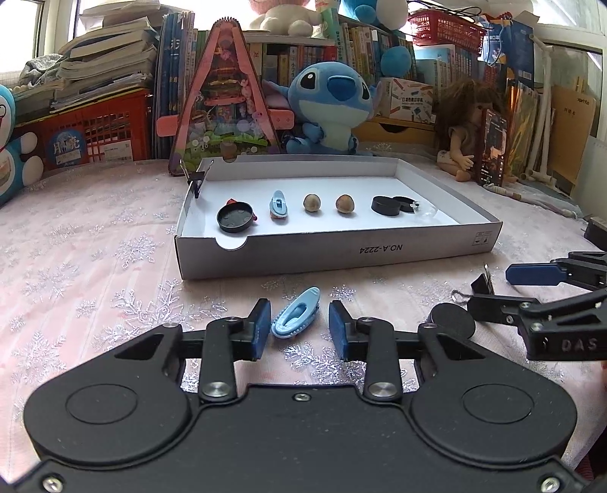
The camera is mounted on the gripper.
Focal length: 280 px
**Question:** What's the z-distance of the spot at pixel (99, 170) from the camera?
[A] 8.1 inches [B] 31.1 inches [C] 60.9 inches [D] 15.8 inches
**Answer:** [D] 15.8 inches

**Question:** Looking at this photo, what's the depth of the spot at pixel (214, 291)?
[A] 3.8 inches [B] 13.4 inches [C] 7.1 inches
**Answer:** [C] 7.1 inches

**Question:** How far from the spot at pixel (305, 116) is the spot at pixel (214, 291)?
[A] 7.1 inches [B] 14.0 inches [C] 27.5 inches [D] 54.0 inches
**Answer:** [B] 14.0 inches

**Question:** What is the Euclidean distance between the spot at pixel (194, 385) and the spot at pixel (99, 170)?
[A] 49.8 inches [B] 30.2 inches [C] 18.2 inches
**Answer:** [C] 18.2 inches

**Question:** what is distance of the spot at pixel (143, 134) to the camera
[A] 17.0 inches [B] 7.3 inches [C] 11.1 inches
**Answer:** [A] 17.0 inches

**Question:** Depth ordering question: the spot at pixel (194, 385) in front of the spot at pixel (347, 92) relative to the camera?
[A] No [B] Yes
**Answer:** [B] Yes

